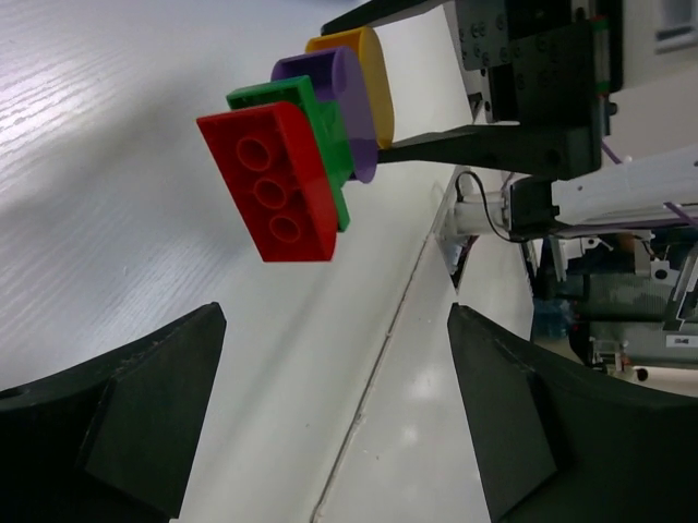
Estimate the distance that separates the spot at (x=183, y=155) and the spot at (x=230, y=448). [centimetres] 19.8
How far is it from the spot at (x=368, y=138) over to the spot at (x=292, y=242)? [centimetres] 7.1
Which is closer to the camera if you compare the spot at (x=183, y=155) and the spot at (x=292, y=242)? spot at (x=292, y=242)
Determine the distance from the spot at (x=536, y=135) to the spot at (x=548, y=24). [centimetres] 5.8
How far is the spot at (x=368, y=138) from where the picture was taken? [centimetres] 20.5
What's the depth to the spot at (x=548, y=24)? [centimetres] 19.7
